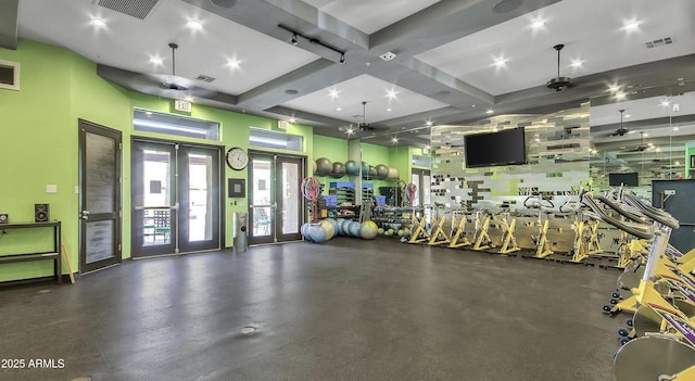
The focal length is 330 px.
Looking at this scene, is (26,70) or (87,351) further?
(26,70)

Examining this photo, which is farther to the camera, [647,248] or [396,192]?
[396,192]

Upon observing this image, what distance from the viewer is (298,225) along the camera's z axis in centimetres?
978

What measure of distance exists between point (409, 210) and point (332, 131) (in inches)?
138

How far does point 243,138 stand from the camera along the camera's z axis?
8.48 meters

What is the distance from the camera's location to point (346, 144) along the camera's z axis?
38.7 feet

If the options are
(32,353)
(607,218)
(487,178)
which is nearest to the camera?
(607,218)

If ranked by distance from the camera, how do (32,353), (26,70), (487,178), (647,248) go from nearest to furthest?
(32,353)
(647,248)
(26,70)
(487,178)

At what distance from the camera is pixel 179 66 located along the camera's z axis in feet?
19.2

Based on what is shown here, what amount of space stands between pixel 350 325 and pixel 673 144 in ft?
24.5

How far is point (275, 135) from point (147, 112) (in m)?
3.27

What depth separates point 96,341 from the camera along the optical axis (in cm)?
291

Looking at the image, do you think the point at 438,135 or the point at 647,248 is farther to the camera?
the point at 438,135

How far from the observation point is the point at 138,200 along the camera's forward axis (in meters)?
6.97

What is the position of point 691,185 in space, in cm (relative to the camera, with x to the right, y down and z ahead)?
(585, -9, 558)

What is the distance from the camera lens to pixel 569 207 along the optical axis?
719 cm

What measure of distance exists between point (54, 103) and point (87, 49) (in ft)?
3.24

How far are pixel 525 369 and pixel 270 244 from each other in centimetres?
728

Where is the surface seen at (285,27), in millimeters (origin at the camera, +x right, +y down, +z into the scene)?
(-811, -2116, 4262)

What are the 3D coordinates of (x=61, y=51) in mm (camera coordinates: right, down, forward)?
(-4460, -2167, 5113)

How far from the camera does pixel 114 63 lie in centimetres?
576

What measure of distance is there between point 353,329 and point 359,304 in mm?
740

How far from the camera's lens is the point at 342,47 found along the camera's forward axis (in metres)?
4.81
